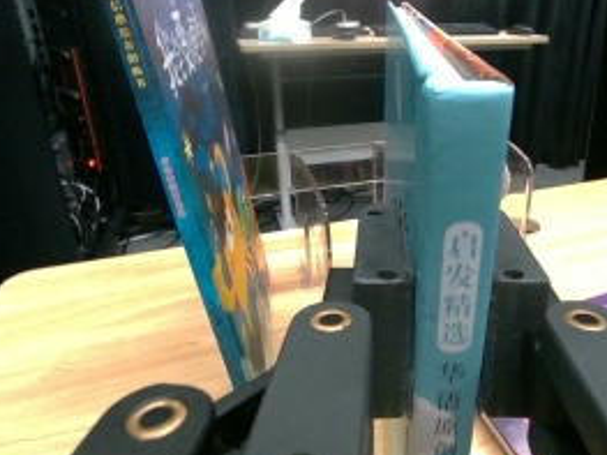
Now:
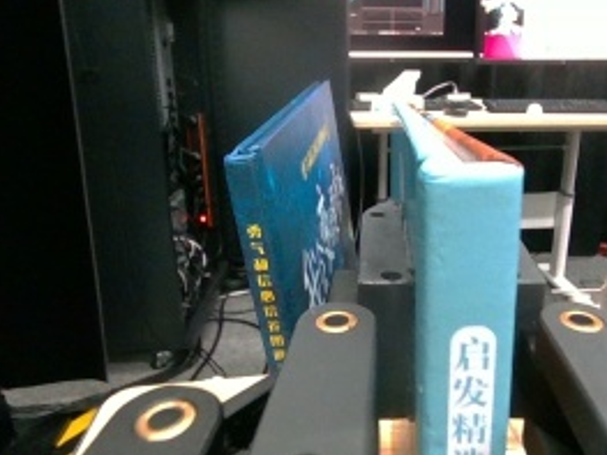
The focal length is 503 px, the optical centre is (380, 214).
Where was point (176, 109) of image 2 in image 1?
[44, 44]
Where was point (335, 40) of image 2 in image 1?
out of view
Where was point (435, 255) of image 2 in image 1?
moved
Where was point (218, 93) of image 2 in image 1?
[91, 26]
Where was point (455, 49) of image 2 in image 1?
out of view
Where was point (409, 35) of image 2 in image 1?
out of view
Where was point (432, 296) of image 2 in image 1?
moved
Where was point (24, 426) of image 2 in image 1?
out of view
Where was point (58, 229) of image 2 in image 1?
out of view
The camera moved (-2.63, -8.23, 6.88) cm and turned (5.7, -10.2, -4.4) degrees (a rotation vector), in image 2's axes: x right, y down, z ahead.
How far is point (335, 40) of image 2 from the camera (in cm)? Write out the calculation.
In image 1: out of view, so can't triangulate
Depth ≈ 150.5 cm
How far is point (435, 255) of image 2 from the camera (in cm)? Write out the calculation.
In image 1: it moved, so can't triangulate
Depth ≈ 6.4 cm
